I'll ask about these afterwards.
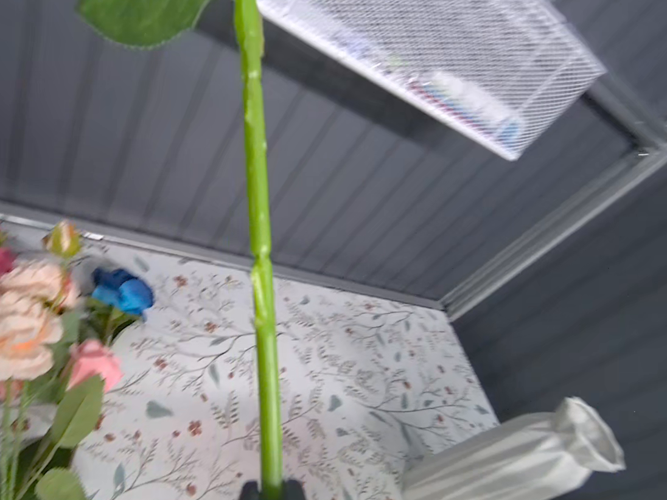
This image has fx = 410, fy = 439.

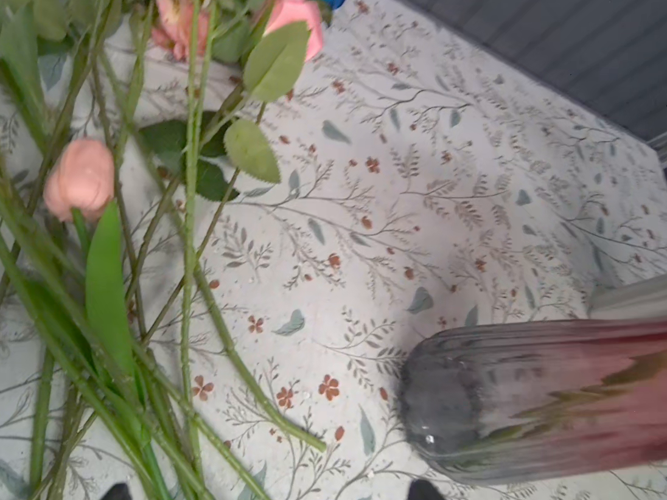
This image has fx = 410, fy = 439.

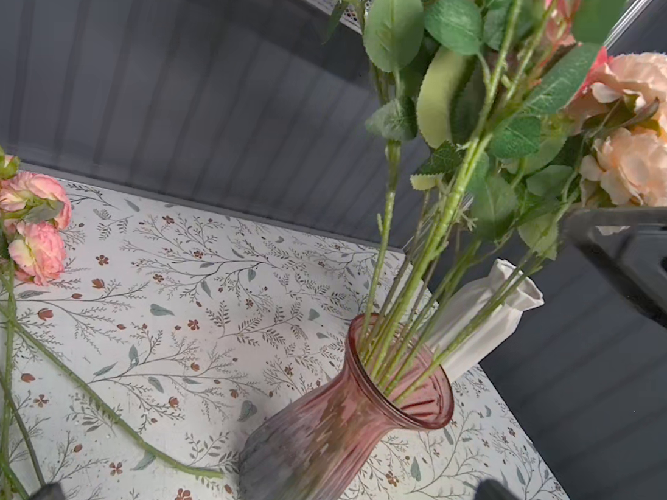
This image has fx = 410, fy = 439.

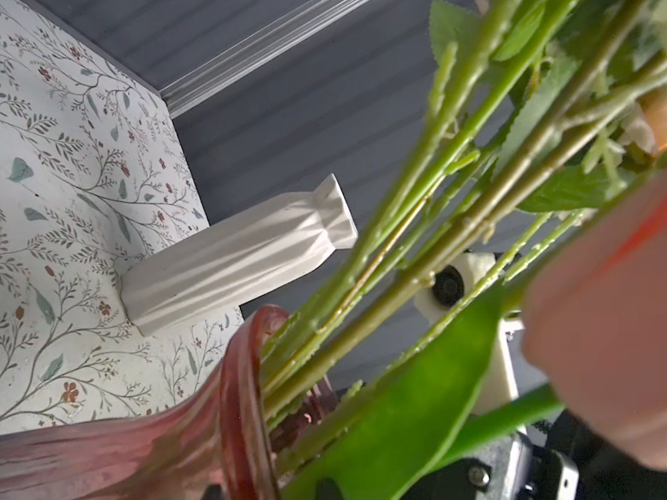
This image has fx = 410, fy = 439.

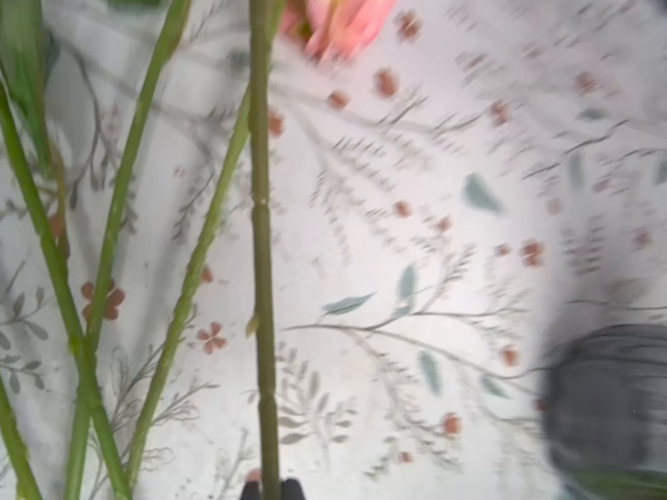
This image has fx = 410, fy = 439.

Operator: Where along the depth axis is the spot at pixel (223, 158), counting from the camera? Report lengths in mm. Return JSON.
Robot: {"value_mm": 179}
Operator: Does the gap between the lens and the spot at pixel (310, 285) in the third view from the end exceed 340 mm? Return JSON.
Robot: {"value": true}
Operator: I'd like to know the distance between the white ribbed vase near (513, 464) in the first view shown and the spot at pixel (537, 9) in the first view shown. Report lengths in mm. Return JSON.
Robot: {"value_mm": 414}
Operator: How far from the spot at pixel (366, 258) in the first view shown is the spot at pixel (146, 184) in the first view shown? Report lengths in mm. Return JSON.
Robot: {"value_mm": 423}
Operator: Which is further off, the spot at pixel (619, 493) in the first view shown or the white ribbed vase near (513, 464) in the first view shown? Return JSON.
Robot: {"value": "spot at pixel (619, 493) in the first view shown"}
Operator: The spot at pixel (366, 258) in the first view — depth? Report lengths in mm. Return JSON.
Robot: {"value_mm": 795}
